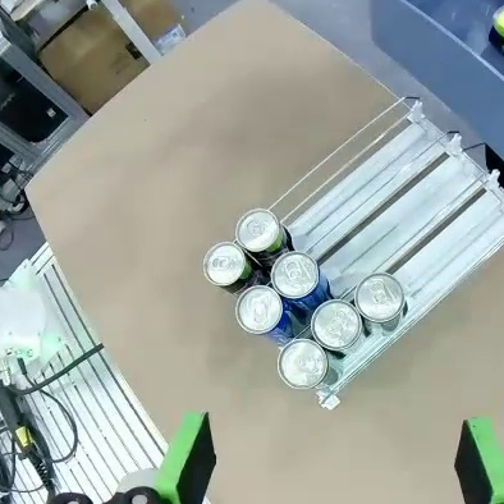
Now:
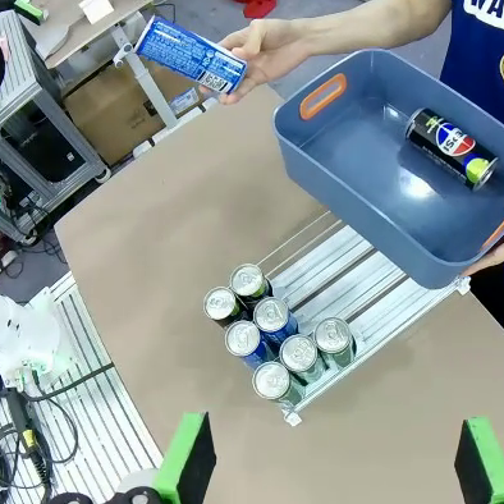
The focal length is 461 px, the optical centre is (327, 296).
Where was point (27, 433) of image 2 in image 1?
[20, 430]
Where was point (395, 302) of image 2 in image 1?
[449, 243]
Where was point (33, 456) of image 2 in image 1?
[31, 456]
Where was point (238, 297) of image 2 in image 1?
[249, 253]
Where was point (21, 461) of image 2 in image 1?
[19, 461]
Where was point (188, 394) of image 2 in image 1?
[195, 379]
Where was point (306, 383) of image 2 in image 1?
[343, 355]
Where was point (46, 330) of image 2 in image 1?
[29, 310]
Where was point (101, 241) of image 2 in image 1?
[78, 198]
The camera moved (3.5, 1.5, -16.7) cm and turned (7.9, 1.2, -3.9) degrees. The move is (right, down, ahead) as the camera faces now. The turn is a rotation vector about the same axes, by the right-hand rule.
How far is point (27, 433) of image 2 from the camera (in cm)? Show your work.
Match in image 1: (20, 430)
Lens distortion: too large to triangulate
Depth ~ 86.8 cm
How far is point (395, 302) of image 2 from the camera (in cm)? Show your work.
Match in image 1: (449, 243)
Lens distortion: small
Without the rotation = (449, 243) rotated by (-7.9, -1.2, 3.9) degrees = (439, 315)
Parallax in x = 439 - 395 = 44 px
Pixels from centre = 439 - 327 = 112 px
Depth = (focal length * move right - pixels from centre * move ahead) / parallax = (461 * 3.5 - 112 * (-16.7)) / 44 = (1613.5 - (-1870.4)) / 44 = 3483.9 / 44 = 79.2 cm
